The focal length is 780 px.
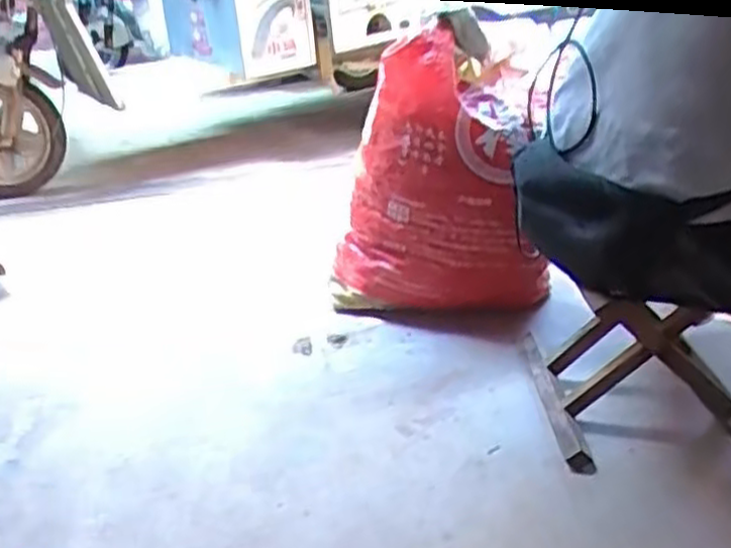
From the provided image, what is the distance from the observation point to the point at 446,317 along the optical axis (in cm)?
145.0

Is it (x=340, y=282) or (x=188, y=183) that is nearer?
(x=340, y=282)

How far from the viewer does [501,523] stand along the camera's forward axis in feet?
3.32

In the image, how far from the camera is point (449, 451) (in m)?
1.13

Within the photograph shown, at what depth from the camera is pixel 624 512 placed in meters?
1.05

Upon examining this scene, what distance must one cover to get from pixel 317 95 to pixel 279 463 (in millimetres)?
1768

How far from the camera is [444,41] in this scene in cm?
127.9

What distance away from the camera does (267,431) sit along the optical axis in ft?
3.94

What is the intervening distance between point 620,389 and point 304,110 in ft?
5.69

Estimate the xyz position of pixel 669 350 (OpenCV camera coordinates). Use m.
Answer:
(0.437, 0.110, 1.124)

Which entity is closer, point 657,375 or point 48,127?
point 657,375

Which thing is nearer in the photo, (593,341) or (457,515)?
(457,515)

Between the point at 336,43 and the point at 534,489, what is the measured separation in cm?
208.5

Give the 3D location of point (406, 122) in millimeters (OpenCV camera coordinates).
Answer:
(70, -259, 1339)

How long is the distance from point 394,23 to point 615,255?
5.790 feet

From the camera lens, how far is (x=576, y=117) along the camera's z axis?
1007 millimetres

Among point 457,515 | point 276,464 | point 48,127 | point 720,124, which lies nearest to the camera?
point 720,124

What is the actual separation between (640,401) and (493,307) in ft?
1.07

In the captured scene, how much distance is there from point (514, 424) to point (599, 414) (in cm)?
16.1

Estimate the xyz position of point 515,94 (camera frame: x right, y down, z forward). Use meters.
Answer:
(0.262, -0.314, 1.367)

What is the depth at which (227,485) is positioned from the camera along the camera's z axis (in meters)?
1.10

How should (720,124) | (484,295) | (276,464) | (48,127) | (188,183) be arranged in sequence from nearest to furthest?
(720,124) < (276,464) < (484,295) < (48,127) < (188,183)

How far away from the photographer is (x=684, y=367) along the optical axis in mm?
1135
